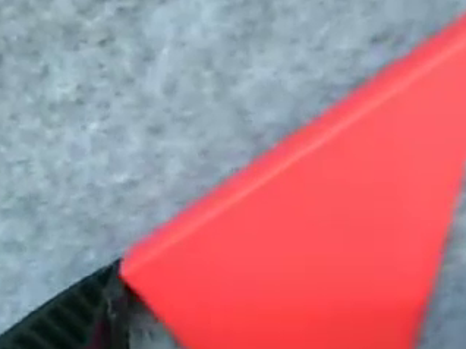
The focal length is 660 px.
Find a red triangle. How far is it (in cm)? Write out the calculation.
Location: (290, 277)
Edges: (198, 201), (437, 270)
Size in pixels = sqrt((437 - 198)^2 + (270 - 201)^2) = 249 px
Real size ≈ 3.8 cm
Distance = focal length * real size / size in pixels = 660 * 3.8 / 249 = 10.1 cm
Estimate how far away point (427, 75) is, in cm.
9.0
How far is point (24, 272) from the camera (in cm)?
11.7
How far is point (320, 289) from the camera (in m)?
0.104
